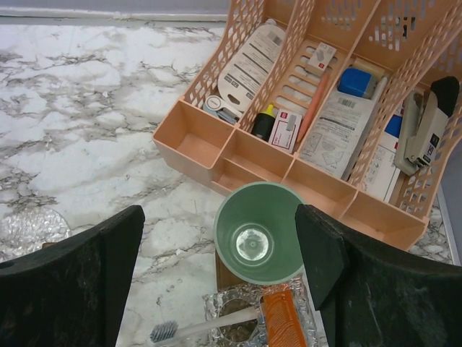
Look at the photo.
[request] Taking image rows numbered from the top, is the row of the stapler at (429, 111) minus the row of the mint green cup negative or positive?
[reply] negative
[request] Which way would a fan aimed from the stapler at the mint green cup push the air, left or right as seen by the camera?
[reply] left
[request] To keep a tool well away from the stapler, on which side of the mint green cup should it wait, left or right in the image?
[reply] left
